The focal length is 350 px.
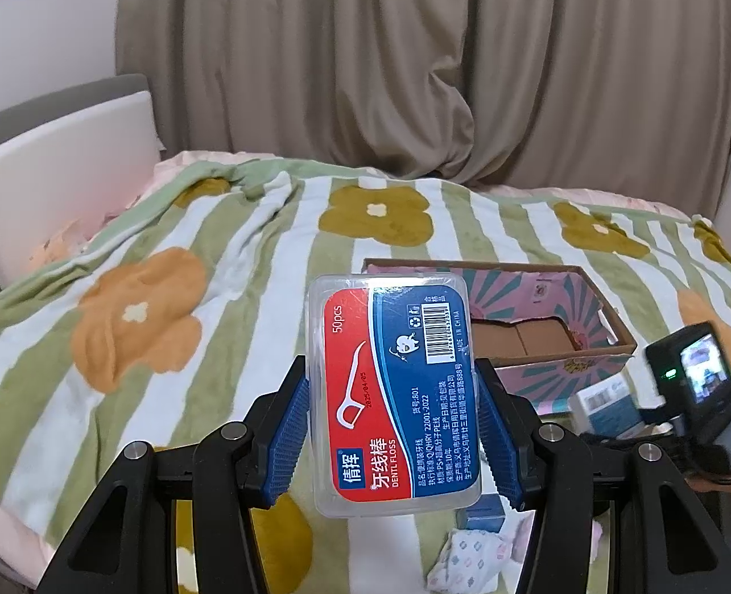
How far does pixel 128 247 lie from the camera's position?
1.876 ft

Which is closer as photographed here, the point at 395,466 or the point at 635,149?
the point at 395,466

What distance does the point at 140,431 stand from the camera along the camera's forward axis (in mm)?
355

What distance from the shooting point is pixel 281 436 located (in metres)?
0.080

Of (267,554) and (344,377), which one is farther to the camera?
(267,554)

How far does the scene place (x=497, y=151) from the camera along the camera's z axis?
89.2 cm

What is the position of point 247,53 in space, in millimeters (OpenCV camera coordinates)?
(-352, -686, 789)

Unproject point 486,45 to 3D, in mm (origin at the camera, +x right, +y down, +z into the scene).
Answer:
(311, -677, 729)

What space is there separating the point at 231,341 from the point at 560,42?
43.48 inches

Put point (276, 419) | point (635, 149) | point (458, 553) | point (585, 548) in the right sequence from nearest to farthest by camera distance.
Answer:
point (585, 548) → point (276, 419) → point (458, 553) → point (635, 149)

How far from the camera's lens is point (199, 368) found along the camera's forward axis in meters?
0.460

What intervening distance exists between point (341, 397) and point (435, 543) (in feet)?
0.952

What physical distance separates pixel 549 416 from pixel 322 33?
102.6cm

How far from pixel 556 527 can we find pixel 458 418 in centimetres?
5.2

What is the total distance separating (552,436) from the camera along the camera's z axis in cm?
7.0

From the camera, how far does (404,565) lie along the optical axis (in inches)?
10.40

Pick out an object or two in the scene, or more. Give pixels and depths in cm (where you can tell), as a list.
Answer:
- clear dental floss box (393, 394)
- striped flower blanket (137, 326): 47.8 cm

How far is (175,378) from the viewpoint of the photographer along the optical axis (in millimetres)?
437
